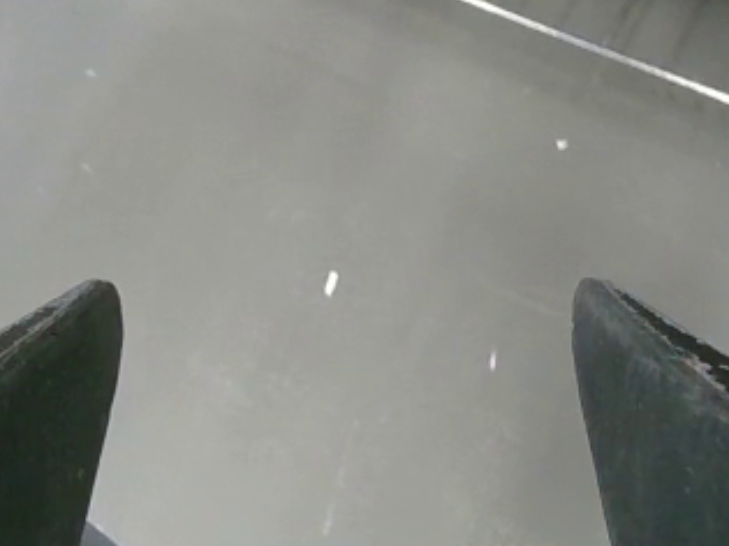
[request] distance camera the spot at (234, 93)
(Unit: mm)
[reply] Roughly 337 mm.
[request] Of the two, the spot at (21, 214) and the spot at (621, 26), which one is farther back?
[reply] The spot at (21, 214).
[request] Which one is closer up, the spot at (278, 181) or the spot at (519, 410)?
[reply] The spot at (519, 410).
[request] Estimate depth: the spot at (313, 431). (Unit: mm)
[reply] Roughly 306 mm.
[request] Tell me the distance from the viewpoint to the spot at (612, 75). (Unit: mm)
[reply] Roughly 285 mm.
